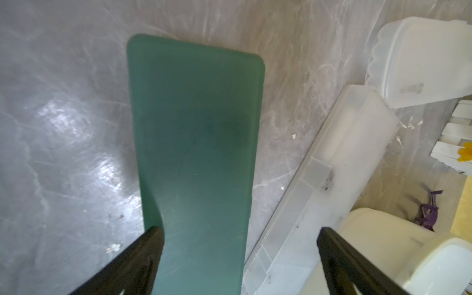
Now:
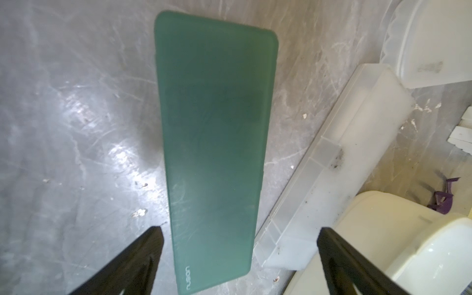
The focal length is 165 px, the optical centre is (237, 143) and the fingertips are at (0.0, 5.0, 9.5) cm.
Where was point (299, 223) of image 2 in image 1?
[291, 248]
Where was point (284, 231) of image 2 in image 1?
[275, 258]
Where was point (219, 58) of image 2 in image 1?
[202, 82]
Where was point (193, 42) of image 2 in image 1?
[171, 67]
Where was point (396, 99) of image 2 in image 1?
[383, 120]
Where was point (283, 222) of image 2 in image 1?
[274, 248]
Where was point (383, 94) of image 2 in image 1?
[370, 115]
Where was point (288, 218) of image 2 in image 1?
[279, 244]
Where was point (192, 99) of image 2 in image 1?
[172, 126]
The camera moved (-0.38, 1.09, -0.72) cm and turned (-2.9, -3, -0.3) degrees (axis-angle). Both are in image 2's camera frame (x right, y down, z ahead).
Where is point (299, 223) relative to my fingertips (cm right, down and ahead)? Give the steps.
Same point in image 1: (291, 248)
Lens distortion: small
Without the rotation = (291, 248) rotated by (2.9, 3, 0.3) degrees = (298, 239)
Disparity in y = 239 - 223 = 16 px
Pixels from centre = 239 - 143 = 96 px
Depth = (focal length * move down - pixels from centre * move ahead) / disparity = (165 * 1.09 - 96 * (-0.72)) / 16 = (179.85 - (-69.12)) / 16 = 248.97 / 16 = 15.6 cm
Right of the camera ~ 5.9 cm
Down from the camera ~ 7.1 cm
Offset = (right, down, depth) - fingertips = (5.9, 7.1, 15.6) - (0.0, 5.0, 9.5) = (5.9, 2.1, 6.1) cm
Would closing now pinch that exact spot? no
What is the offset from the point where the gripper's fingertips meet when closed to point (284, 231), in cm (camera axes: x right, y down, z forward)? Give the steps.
Same point in image 1: (275, 258)
Lens distortion: small
Without the rotation = (275, 258) rotated by (2.9, 3, 0.3) degrees = (282, 248)
Disparity in y = 248 - 231 = 17 px
Pixels from centre = 248 - 143 = 105 px
Depth = (focal length * move down - pixels from centre * move ahead) / disparity = (165 * 1.09 - 105 * (-0.72)) / 17 = (179.85 - (-75.6)) / 17 = 255.45 / 17 = 15.0 cm
Right of the camera ~ 4.3 cm
Down from the camera ~ 7.5 cm
Offset = (right, down, depth) - fingertips = (4.3, 7.5, 15.0) - (0.0, 5.0, 9.5) = (4.3, 2.5, 5.5) cm
Would closing now pinch that exact spot? no
